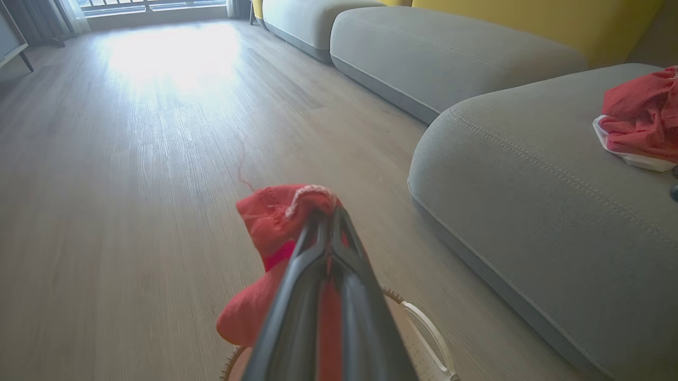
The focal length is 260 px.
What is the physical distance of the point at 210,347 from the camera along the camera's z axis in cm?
49.6

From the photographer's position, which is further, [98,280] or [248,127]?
[248,127]

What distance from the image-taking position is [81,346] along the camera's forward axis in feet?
1.589

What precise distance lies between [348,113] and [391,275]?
833mm

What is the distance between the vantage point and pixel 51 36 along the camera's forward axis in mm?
2030

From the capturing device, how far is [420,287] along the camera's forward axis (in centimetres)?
59.9

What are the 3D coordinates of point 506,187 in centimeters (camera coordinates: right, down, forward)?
(29.2, 0.8, 44.0)

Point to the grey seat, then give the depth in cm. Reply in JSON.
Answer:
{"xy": [529, 211], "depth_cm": 41.4}

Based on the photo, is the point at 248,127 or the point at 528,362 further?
the point at 248,127

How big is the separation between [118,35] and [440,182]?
3.086m

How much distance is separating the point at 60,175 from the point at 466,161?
4.130 ft

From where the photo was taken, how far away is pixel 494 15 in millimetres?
1198

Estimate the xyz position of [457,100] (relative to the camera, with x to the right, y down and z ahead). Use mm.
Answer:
(438, -299, 925)

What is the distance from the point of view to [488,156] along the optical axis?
1.510 ft

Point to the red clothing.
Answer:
[270, 216]

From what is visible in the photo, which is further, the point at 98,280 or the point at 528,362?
the point at 98,280

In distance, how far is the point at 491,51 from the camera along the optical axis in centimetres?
83.2

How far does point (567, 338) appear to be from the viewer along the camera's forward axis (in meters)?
0.408

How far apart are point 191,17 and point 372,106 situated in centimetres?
263.5
